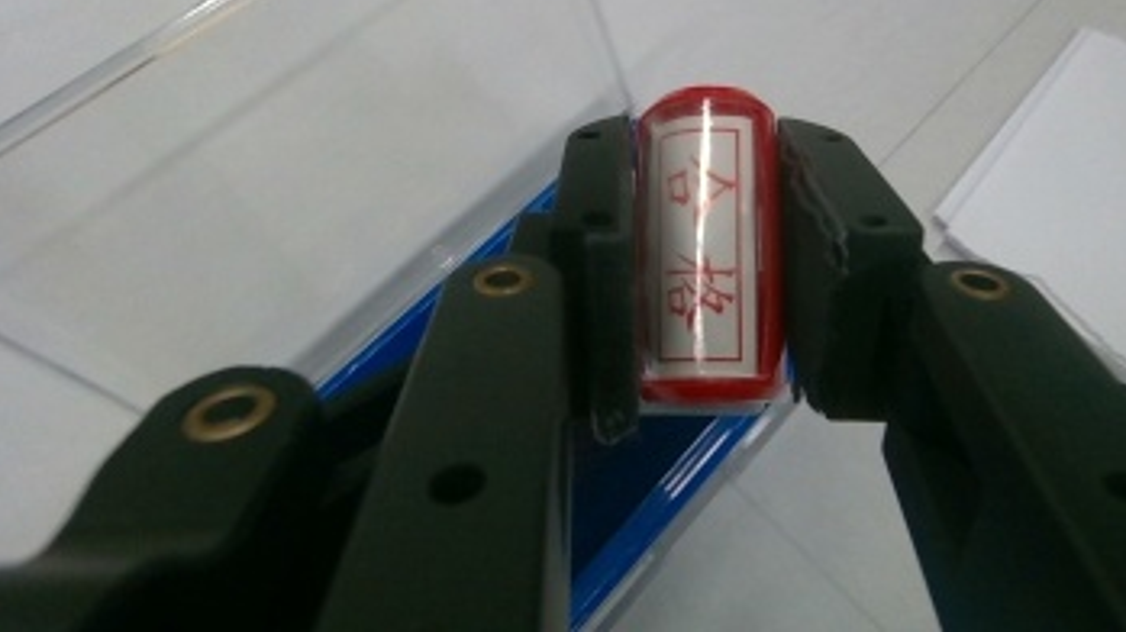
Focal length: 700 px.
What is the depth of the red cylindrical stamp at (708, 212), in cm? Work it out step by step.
Actual size ≈ 4.8 cm
Opposite edges: (705, 88), (714, 404)
Apparent size = √((714 − 705)² + (404 − 88)²) = 316 px
Distance = focal length × actual size / apparent size = 700 × 4.8 / 316 = 10.6 cm
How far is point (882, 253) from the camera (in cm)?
8.3
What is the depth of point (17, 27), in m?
0.22
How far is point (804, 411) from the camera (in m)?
0.19
